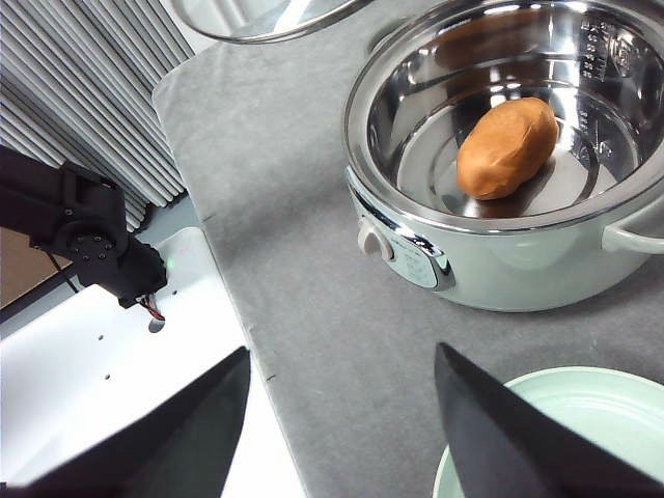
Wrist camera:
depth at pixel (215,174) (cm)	59.2
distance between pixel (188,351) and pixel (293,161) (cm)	24.4
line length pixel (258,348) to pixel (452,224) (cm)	23.9
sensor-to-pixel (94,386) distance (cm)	48.4
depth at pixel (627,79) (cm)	34.3
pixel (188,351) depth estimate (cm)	46.9
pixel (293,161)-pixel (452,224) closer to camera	pixel (452,224)
